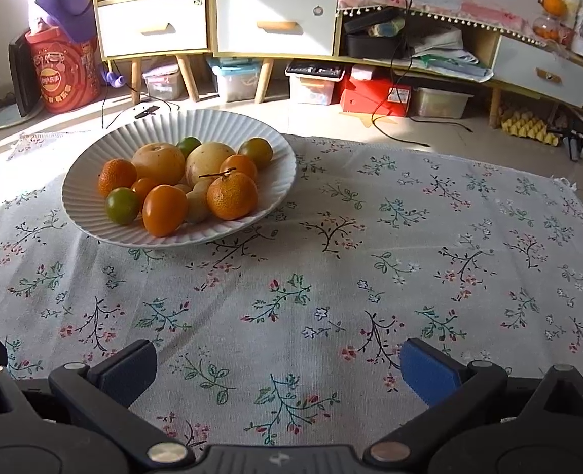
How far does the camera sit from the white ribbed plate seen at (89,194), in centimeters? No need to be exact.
Approximately 30cm.
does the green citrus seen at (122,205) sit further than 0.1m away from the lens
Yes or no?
yes
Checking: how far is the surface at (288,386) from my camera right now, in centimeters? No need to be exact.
I'd estimate 21cm.
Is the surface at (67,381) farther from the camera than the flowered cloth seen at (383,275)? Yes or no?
no
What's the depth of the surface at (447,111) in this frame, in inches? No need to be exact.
I'd say 48in.
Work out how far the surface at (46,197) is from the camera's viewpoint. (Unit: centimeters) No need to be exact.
Around 33cm.
